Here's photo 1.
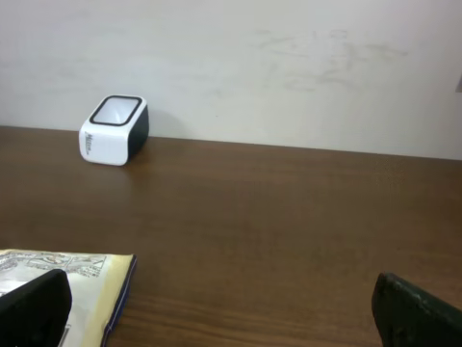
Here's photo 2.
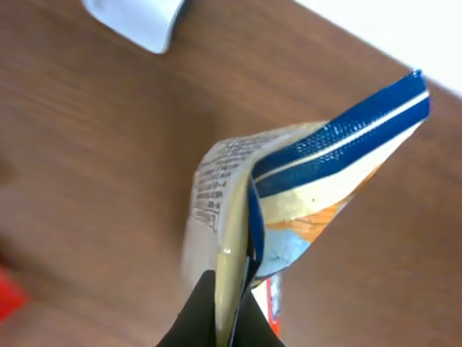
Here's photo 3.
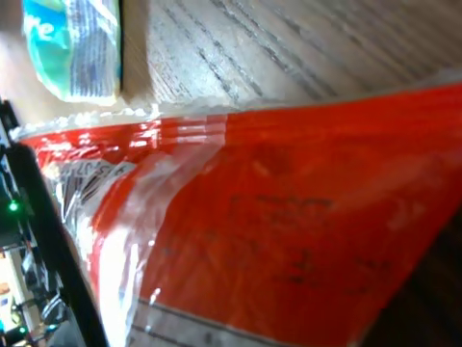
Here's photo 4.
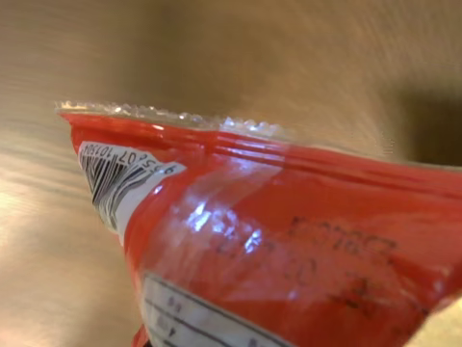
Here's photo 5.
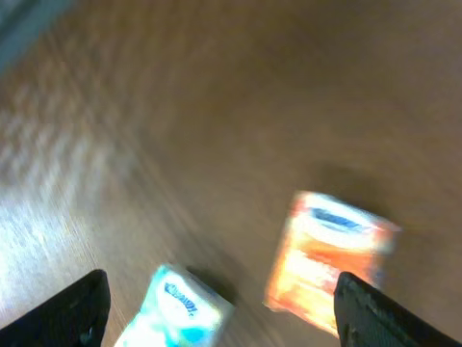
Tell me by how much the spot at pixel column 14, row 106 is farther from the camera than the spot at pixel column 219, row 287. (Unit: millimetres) 111
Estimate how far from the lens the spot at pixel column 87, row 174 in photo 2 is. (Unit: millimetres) 289
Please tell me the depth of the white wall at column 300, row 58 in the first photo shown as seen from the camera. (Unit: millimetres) 551
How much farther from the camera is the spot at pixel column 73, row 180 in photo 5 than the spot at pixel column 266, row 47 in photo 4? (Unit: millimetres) 106
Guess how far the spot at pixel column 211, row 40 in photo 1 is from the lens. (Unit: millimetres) 551
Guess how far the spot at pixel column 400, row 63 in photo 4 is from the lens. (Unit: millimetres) 175
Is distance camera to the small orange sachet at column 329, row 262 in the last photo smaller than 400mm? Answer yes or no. yes
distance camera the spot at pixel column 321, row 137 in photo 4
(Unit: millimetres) 192
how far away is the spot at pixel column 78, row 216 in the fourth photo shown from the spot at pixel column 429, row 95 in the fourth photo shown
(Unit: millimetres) 248
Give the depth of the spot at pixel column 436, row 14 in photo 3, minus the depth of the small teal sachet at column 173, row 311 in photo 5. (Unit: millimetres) -146
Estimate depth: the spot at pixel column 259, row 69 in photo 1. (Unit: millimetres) 567
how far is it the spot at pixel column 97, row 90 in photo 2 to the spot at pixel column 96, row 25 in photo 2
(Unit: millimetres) 70
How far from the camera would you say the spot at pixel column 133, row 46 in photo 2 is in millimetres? 316
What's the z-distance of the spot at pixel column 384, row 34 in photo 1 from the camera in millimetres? 521
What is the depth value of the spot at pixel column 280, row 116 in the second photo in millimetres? 349
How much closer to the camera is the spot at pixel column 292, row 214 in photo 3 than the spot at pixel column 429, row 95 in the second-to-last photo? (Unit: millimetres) 111
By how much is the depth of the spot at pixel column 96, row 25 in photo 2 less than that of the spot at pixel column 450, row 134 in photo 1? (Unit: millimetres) 278
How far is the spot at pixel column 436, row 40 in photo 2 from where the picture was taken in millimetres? 345
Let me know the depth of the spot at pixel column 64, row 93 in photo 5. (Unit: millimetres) 317
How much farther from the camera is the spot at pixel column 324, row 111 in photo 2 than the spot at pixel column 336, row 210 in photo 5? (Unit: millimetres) 182
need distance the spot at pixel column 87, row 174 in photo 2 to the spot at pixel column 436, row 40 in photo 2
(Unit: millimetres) 391
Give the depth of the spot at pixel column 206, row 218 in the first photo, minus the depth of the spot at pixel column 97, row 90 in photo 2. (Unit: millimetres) 109
